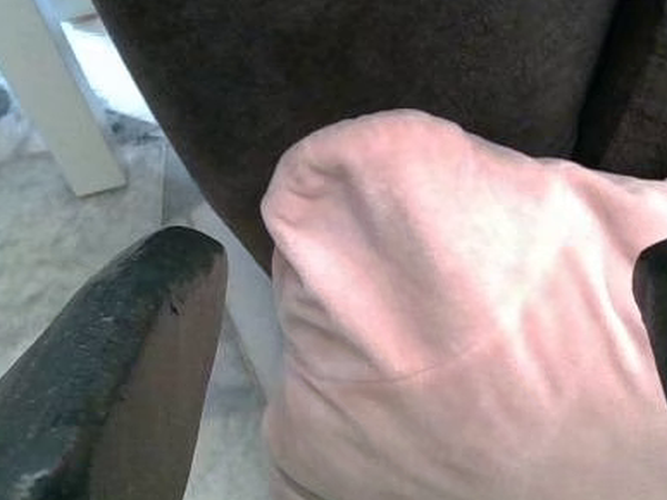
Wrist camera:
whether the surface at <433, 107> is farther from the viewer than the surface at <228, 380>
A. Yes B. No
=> B
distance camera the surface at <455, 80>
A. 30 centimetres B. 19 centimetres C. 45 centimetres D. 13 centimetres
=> A
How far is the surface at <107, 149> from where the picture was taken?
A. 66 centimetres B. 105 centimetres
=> A
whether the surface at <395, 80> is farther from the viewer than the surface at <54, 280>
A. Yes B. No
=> B
